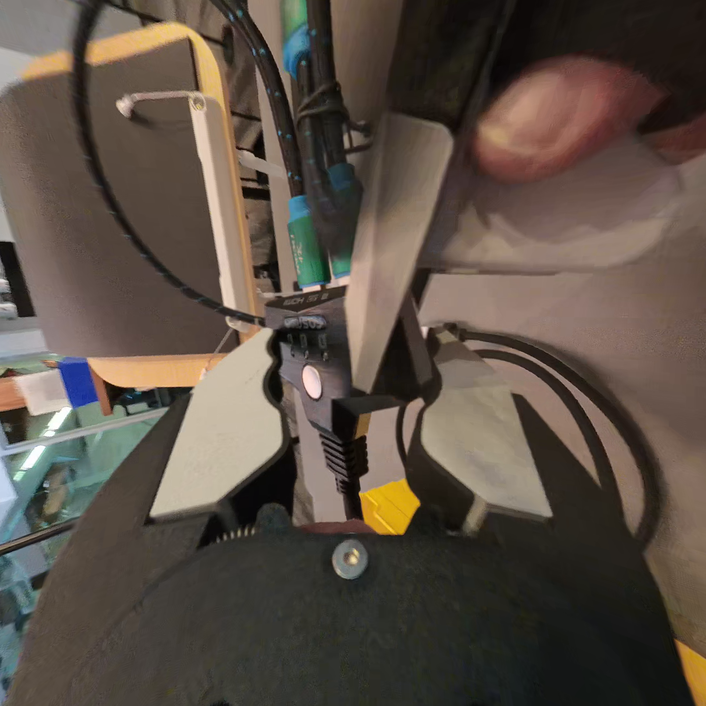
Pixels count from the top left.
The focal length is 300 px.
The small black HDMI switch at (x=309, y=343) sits 108 mm from the camera.
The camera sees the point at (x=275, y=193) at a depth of 580 mm.
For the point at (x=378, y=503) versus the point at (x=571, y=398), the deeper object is the point at (x=378, y=503).
